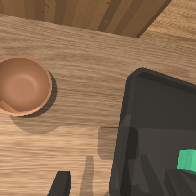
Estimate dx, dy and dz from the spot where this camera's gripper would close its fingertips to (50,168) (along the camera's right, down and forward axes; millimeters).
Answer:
(-75, 39, 122)

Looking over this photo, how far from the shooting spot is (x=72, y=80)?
29.6 cm

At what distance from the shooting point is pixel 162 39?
1483mm

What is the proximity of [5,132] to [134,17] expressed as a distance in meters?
0.515

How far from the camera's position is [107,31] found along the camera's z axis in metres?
0.673

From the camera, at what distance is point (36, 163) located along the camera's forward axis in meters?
0.252

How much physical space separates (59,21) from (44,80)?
421 millimetres

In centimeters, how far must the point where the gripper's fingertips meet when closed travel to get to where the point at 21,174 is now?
16.1

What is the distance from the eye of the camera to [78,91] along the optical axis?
0.965ft

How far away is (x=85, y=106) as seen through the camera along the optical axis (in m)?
0.291

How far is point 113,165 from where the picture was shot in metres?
0.274

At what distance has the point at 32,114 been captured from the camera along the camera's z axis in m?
0.267

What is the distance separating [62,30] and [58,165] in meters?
0.206

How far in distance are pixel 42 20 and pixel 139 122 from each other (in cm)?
48.7

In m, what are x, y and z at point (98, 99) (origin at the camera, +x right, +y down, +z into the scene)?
(0.001, 0.003, 0.300)

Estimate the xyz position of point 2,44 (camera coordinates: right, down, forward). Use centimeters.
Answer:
(-13.8, -7.7, 28.0)

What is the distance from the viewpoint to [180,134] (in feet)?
1.056

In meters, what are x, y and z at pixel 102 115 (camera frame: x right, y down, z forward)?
(0.006, 0.026, 0.295)

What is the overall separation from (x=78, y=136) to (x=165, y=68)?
20.1 centimetres

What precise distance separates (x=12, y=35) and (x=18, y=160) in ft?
0.585
